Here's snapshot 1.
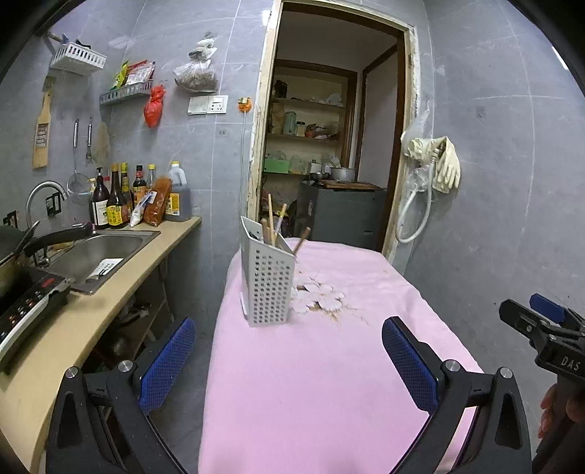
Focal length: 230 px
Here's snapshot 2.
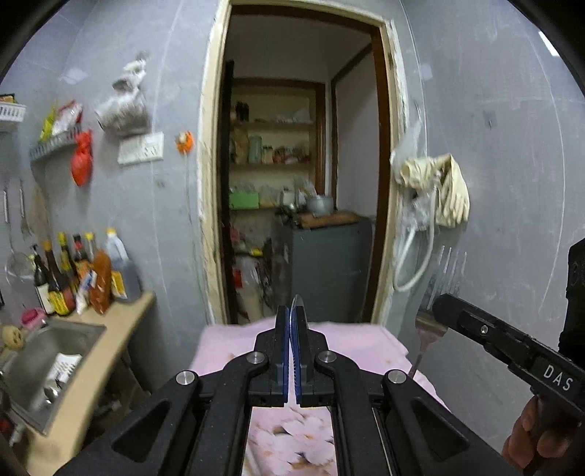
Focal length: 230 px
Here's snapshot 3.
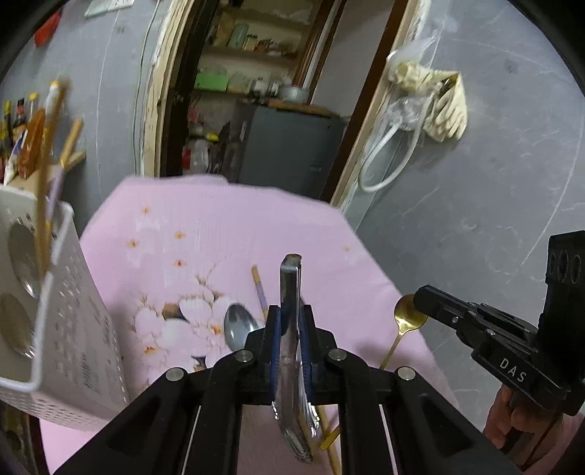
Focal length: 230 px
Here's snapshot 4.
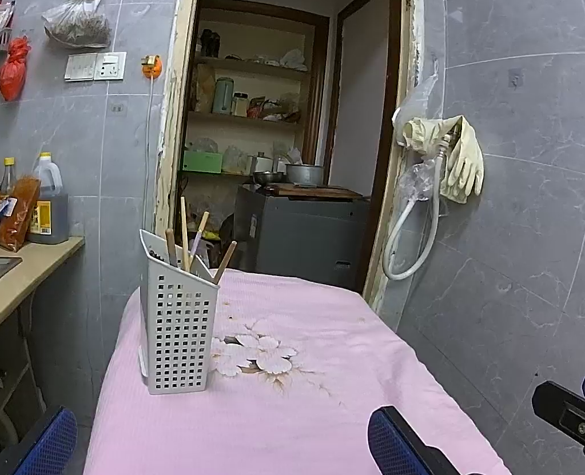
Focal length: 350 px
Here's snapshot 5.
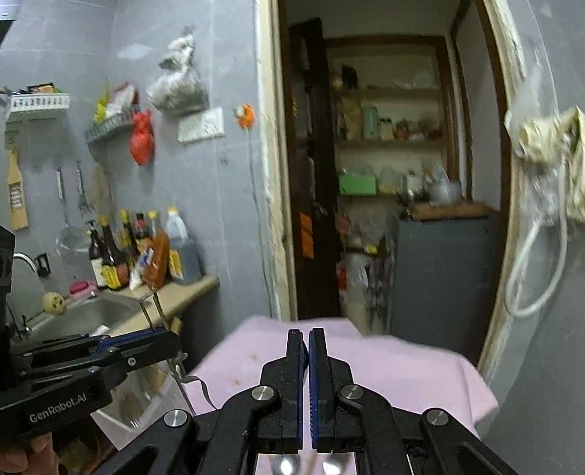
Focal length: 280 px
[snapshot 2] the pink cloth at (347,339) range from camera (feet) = 1.7
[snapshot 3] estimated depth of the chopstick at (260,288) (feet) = 0.9
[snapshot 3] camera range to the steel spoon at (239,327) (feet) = 0.7
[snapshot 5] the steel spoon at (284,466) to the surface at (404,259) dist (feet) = 3.1
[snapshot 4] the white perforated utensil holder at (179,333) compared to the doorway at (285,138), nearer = white perforated utensil holder
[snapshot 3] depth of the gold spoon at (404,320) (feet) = 0.5
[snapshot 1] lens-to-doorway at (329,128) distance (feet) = 6.6
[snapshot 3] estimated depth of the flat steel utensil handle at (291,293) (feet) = 0.4
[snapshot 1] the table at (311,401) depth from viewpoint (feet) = 0.8
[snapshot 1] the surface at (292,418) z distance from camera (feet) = 0.7
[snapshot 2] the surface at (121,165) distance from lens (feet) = 1.8
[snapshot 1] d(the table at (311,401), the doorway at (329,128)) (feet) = 7.7
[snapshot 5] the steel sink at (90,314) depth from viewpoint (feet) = 2.6
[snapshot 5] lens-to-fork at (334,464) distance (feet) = 0.9
